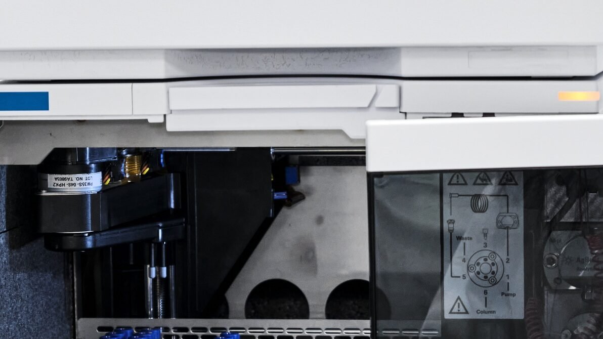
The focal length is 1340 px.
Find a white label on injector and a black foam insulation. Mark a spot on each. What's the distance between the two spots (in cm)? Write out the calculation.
White label on injector: pixel (483, 245), depth ≈ 67.8 cm
Black foam insulation: pixel (10, 277), depth ≈ 81.7 cm
Gap in the image plane ≈ 26.6 cm
Depth gap = 81.7 − 67.8 = 13.9 cm
Distance = √(gap in the image plane² + depth gap²) = √(26.6² + 13.9²) = 30.0 cm
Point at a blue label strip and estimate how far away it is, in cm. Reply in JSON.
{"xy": [16, 101], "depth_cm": 70.2}
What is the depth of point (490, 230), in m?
0.677
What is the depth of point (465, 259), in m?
0.679
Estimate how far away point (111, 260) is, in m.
0.914
